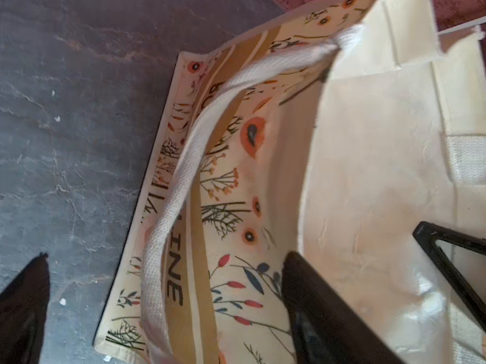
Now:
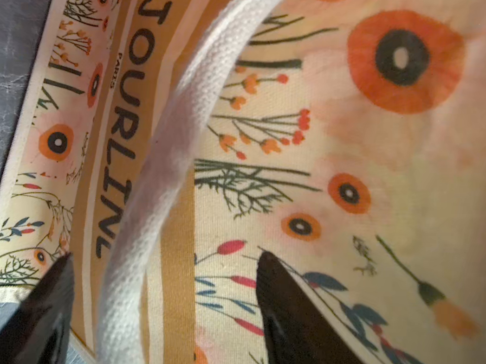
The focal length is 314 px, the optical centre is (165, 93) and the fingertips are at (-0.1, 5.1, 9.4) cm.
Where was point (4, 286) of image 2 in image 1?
[119, 344]
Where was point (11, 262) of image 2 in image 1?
[124, 325]
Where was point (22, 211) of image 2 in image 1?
[133, 286]
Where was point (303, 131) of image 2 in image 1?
[237, 179]
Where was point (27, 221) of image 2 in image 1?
[135, 294]
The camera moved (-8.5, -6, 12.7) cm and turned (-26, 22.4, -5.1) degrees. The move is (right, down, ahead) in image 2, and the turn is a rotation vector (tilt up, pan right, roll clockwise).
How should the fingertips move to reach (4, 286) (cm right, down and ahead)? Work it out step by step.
In image 1: (119, 344)
Lens distortion: small
Corrected for the turn = (119, 344) rotated by (26, -22.4, 5.1) degrees = (-12, 171)
Parallax in y = 171 − 286 = -115 px
Pixels from centre = 171 − 93 = 78 px
Depth = (focal length × move down − pixels from centre × move ahead) / parallax = (314 × (-6) − 78 × 12.7) / (-115) = (-1884 − 990.6) / (-115) = -2874.6 / (-115) = 25.0 cm
Right of the camera ≈ -12.8 cm
Down from the camera ≈ 14.5 cm
Offset = (right, down, depth) − fingertips = (-12.8, 14.5, 25.0) − (-0.1, 5.1, 9.4) = (-12.7, 9.4, 15.6) cm
Between the fingers? no
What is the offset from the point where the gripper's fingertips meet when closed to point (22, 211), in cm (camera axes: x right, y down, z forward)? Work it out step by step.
In image 1: (133, 286)
Lens distortion: small, but non-square pixels can throw off triangulation
Depth ≈ 24.7 cm
Right of the camera ≈ -11.3 cm
Down from the camera ≈ 8.8 cm
Offset = (right, down, depth) − fingertips = (-11.3, 8.8, 24.7) − (-0.1, 5.1, 9.4) = (-11.2, 3.7, 15.3) cm
Between the fingers? no
